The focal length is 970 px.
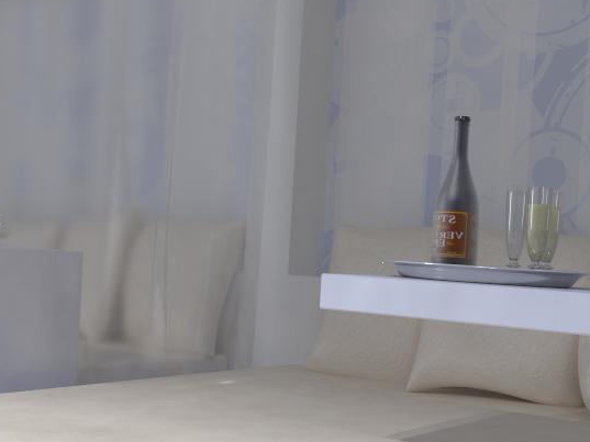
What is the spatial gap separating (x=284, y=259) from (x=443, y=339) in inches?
32.5

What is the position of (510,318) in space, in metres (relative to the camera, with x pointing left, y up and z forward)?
(-0.35, -0.16, 1.58)

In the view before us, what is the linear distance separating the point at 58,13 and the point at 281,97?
3.20ft

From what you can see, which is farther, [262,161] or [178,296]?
[262,161]

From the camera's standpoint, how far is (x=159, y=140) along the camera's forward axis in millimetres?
3001

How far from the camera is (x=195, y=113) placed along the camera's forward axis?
122 inches

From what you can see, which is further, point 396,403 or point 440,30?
point 440,30

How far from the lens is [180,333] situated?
3.09 meters

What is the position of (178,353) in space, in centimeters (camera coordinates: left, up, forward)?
(36, -42, 304)

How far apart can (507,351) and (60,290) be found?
1252 millimetres

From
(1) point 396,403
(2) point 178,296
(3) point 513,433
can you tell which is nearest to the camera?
(3) point 513,433

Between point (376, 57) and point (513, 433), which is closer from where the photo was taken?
point (513, 433)

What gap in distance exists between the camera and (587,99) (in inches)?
118

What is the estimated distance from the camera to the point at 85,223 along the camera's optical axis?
110 inches

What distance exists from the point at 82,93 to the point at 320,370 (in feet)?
3.66

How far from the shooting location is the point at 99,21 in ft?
9.14

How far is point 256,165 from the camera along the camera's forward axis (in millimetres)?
3365

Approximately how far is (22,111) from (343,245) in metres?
1.11

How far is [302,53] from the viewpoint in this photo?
342cm

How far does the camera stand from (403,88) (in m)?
3.39

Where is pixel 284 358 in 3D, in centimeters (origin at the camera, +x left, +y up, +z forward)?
(4, -48, 338)

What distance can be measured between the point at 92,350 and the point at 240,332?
0.64m

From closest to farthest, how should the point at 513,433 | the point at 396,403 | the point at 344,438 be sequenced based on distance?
the point at 344,438, the point at 513,433, the point at 396,403
